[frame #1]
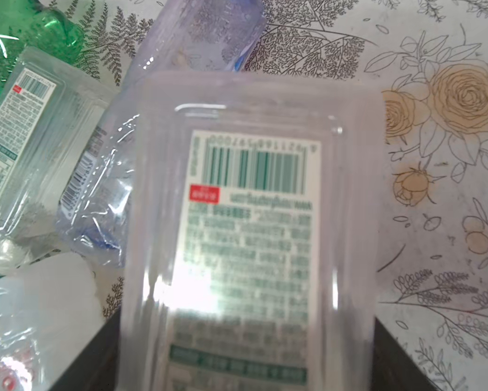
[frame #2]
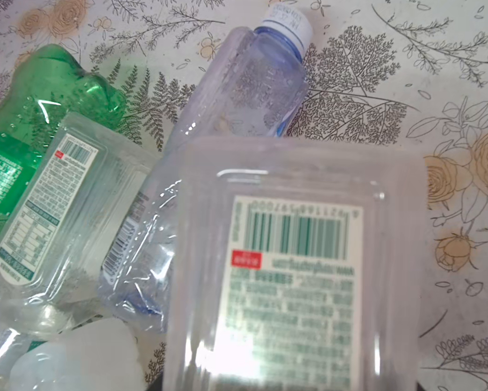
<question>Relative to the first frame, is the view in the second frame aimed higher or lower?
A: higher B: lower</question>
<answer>A</answer>
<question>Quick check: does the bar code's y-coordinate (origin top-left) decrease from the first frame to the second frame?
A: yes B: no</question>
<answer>B</answer>
